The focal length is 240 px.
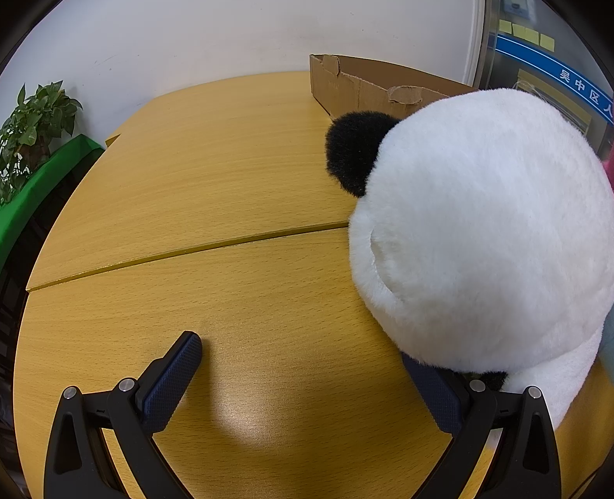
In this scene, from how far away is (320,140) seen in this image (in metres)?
0.264

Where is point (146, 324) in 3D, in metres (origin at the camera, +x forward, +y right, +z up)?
(0.121, -0.102, -0.046)

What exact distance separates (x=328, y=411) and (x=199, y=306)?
9.5cm

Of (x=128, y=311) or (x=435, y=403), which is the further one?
(x=128, y=311)

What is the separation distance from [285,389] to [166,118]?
0.510 m

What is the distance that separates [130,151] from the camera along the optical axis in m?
0.283

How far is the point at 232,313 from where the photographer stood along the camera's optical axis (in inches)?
5.15

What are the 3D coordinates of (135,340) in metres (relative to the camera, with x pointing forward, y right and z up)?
(0.114, -0.108, -0.055)

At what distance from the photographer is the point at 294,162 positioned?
230 millimetres

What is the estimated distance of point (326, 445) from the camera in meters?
0.086

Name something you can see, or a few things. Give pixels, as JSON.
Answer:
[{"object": "blue band", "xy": [555, 70]}]

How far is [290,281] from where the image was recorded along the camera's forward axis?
0.145 metres

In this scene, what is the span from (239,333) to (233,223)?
3.39 inches

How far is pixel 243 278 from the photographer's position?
0.477ft

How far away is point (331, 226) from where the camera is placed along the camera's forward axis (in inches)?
6.88

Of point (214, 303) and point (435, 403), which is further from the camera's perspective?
point (214, 303)

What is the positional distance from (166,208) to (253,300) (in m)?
0.127

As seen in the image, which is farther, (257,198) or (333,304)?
(257,198)
